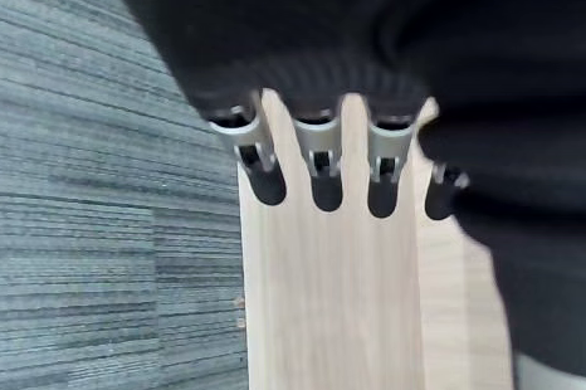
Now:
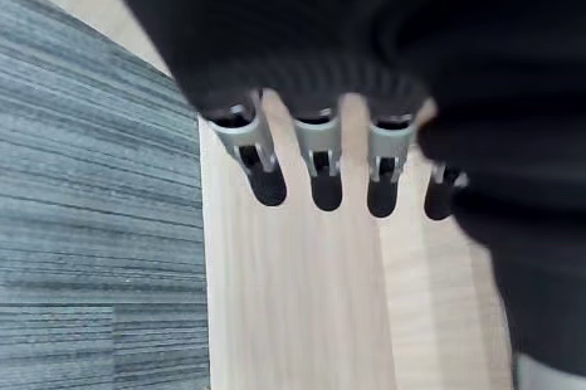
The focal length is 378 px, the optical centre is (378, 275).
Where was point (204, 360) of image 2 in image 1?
[237, 270]
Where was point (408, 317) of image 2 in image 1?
[436, 246]
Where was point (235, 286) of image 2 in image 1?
hidden
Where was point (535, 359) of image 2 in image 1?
on the gripper
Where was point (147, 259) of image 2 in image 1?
[182, 166]
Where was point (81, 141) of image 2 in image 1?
[113, 37]
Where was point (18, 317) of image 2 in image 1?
[63, 211]
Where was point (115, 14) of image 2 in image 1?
out of view
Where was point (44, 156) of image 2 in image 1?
[79, 50]
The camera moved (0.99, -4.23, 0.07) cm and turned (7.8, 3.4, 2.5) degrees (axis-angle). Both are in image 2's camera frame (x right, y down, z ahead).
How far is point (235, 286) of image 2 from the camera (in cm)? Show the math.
Same point in image 1: hidden, so can't triangulate
Depth ≈ 52.4 cm
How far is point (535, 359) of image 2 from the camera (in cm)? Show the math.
Same point in image 1: it moves with the camera, so can't triangulate
Depth ≈ 7.0 cm
